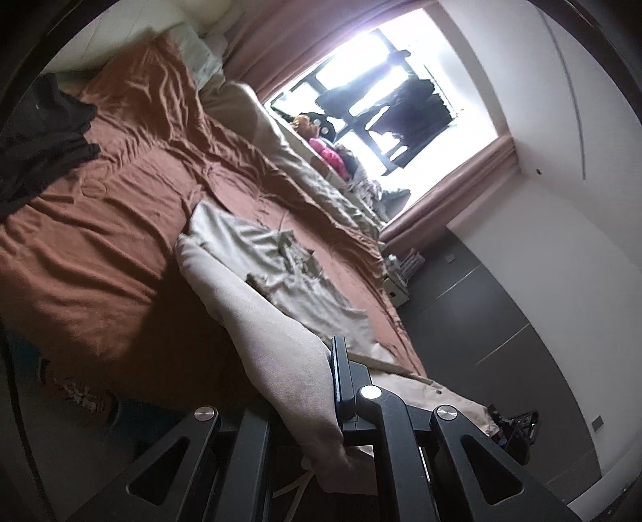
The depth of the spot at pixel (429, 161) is 7.1 feet.
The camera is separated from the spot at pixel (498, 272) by 5.6 feet.
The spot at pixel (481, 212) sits 6.6 feet from the camera.
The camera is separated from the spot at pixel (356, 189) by 6.2 feet.
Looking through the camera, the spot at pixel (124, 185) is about 1.1 feet away.
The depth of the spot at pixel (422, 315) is 6.5 feet.
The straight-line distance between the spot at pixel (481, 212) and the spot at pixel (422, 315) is 4.0 feet.
